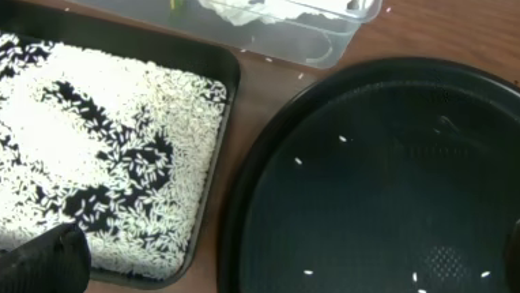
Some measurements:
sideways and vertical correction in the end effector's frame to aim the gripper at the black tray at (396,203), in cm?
Right: 8.2cm / down: 17.6cm.

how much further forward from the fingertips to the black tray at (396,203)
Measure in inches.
Approx. 8.5in.

